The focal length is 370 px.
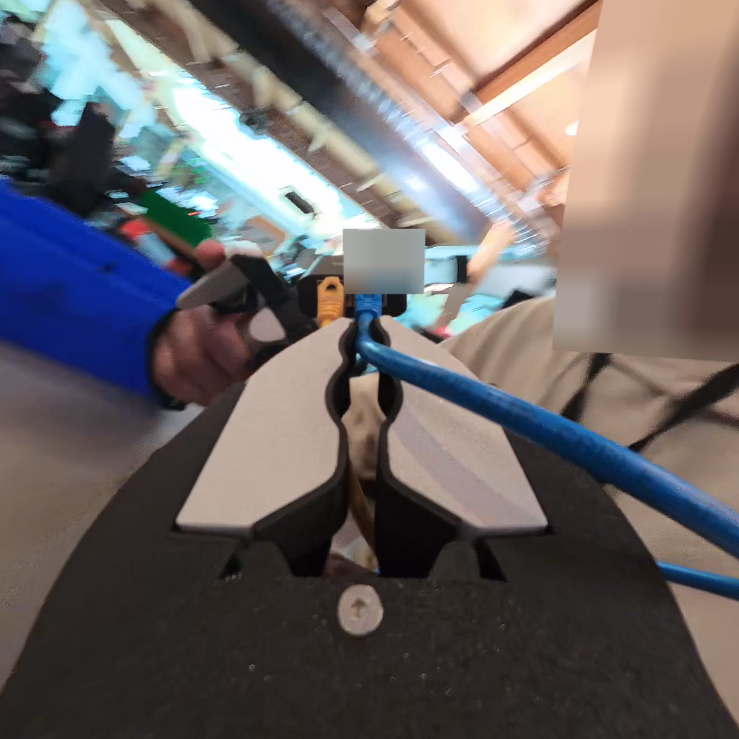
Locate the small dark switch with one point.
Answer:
(351, 295)

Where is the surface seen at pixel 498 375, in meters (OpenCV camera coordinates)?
(0.157, 0.007, 0.456)

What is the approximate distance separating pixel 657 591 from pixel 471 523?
2.7cm

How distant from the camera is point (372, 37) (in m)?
3.256

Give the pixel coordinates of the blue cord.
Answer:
[523,420]

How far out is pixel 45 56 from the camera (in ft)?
7.744

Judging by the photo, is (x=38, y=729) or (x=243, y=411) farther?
(x=243, y=411)

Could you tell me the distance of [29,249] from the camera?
1.033 ft

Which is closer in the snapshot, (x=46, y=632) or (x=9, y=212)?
(x=46, y=632)

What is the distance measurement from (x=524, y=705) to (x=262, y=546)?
0.129ft

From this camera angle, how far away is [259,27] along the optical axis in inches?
131.87

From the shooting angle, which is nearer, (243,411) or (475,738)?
(475,738)

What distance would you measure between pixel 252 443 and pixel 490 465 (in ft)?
0.159

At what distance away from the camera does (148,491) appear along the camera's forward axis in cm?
6.9

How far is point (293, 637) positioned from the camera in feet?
0.158

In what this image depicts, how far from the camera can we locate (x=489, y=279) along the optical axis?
4734 mm

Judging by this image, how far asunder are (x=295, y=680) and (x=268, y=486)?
31mm

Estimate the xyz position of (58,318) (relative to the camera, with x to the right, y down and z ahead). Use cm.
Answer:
(-29.2, -4.9, 34.5)

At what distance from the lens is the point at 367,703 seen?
4.3cm
